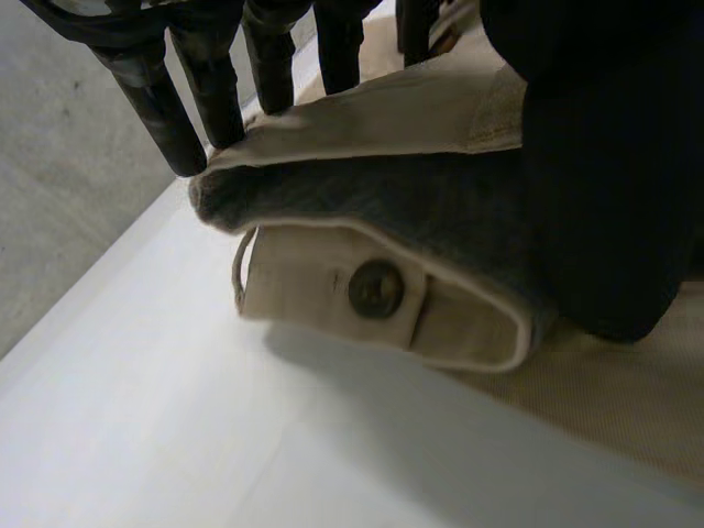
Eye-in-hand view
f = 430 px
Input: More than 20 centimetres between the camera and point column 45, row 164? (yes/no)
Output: Yes.
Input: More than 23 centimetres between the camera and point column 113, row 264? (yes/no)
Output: Yes.
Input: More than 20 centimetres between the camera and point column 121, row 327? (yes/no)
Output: Yes.
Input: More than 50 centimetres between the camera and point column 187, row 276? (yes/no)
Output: No.
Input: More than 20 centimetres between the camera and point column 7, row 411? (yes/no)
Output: Yes.
